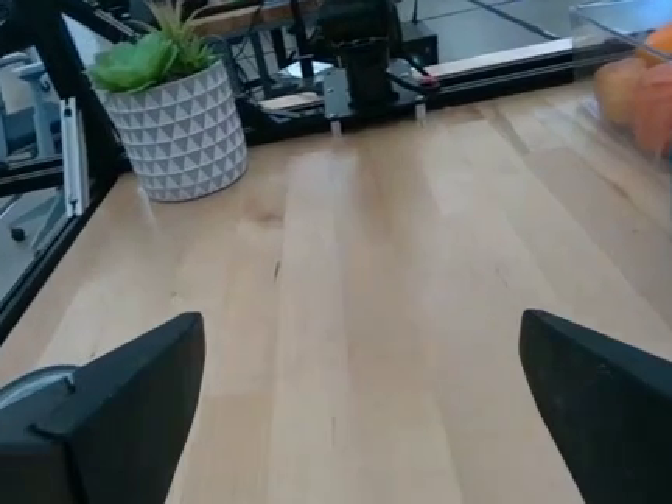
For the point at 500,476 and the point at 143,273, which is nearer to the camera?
the point at 500,476

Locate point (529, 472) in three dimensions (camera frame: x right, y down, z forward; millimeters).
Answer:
(91, 103, 240)

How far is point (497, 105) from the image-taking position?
61.2cm

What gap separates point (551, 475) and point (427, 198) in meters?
0.273

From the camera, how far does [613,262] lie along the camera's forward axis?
348 mm

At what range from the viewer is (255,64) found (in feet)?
10.183

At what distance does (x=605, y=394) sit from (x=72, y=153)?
0.642 meters

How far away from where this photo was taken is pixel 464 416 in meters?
0.271

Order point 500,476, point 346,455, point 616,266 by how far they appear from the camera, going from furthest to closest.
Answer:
1. point 616,266
2. point 346,455
3. point 500,476

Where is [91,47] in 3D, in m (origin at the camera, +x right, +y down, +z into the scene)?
(-0.289, -0.242, 0.581)

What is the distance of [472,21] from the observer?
4200 millimetres

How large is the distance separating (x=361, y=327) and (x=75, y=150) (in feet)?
1.485

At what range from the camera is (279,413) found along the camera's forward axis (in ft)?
0.964

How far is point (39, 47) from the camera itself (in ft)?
1.867

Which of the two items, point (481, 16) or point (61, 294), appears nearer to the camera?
point (61, 294)

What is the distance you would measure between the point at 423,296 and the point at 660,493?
0.929 feet

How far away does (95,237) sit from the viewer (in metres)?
0.522

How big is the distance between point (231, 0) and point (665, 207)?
1.830m

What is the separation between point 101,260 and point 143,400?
44.9 cm

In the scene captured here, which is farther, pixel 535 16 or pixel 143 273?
pixel 535 16

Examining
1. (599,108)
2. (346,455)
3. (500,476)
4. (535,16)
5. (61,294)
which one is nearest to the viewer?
(500,476)

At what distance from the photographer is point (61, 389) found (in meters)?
0.069

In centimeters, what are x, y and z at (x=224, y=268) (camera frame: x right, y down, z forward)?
(-9.5, 1.4, 42.9)
